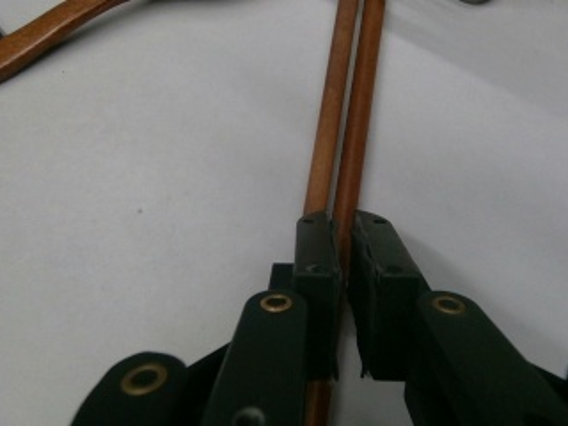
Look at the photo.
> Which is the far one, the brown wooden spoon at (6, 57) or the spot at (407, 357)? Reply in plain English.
the brown wooden spoon at (6, 57)
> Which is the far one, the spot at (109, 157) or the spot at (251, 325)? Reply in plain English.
the spot at (109, 157)
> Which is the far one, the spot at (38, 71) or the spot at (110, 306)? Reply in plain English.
the spot at (38, 71)
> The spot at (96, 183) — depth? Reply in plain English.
12.8 cm.
